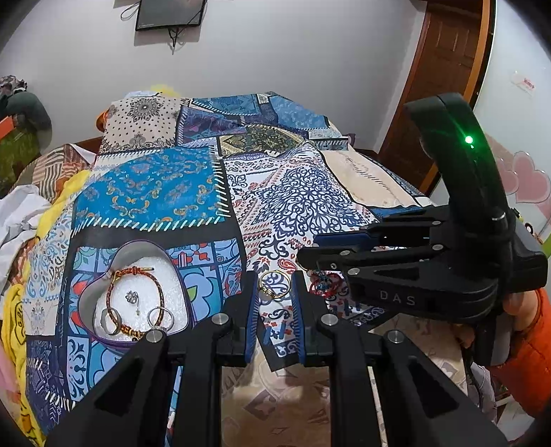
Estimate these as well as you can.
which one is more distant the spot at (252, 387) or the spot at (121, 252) the spot at (121, 252)
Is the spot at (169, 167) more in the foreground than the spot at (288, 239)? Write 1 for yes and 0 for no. 0
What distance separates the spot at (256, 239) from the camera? 0.207 m
